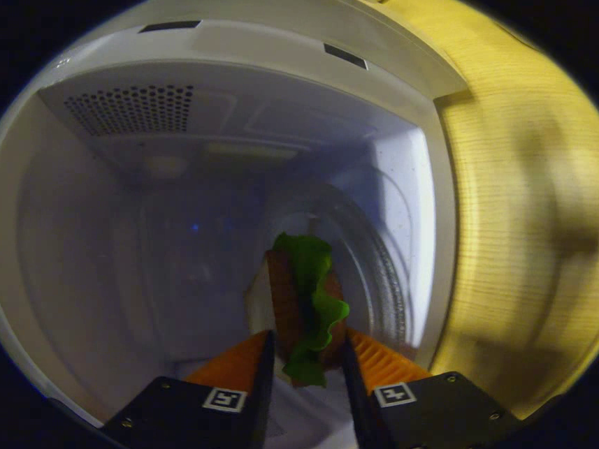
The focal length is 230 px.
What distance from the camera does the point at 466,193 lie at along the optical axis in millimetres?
118

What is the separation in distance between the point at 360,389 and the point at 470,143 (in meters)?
0.174

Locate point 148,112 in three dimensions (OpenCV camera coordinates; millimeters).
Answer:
(-65, -57, 69)

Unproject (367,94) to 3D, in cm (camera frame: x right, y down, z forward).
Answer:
(2.9, -6.3, 7.6)

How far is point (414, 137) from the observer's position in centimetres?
10.0

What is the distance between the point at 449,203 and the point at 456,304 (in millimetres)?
84

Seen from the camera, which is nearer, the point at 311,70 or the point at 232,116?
the point at 311,70

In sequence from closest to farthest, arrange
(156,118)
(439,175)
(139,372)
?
1. (156,118)
2. (439,175)
3. (139,372)

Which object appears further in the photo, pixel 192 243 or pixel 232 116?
pixel 192 243

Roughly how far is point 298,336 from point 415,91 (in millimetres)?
175

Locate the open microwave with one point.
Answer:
(82, 193)

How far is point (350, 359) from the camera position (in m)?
0.091

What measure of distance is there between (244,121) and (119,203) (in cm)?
19.9

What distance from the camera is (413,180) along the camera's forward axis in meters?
0.106

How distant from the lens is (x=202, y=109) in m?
0.079

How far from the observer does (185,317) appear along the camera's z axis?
282mm

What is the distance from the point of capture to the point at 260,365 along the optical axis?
0.084m

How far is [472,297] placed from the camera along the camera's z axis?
0.369 feet
